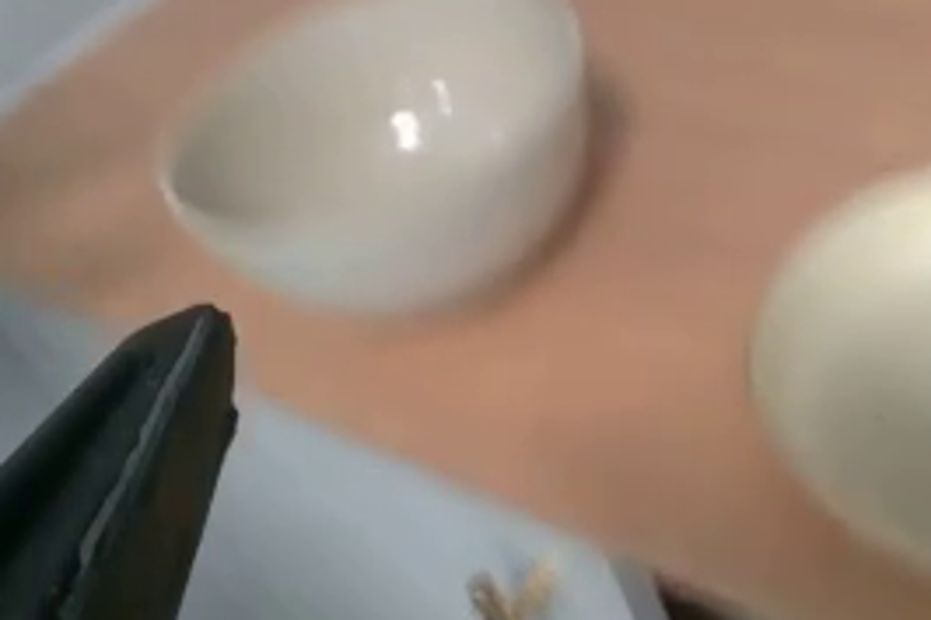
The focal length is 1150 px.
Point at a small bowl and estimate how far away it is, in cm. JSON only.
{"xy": [376, 152], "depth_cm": 42.2}
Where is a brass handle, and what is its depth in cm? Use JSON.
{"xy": [509, 611], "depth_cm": 39.5}
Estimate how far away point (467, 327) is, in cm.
36.6
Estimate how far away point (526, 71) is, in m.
0.393
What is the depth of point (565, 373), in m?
0.340
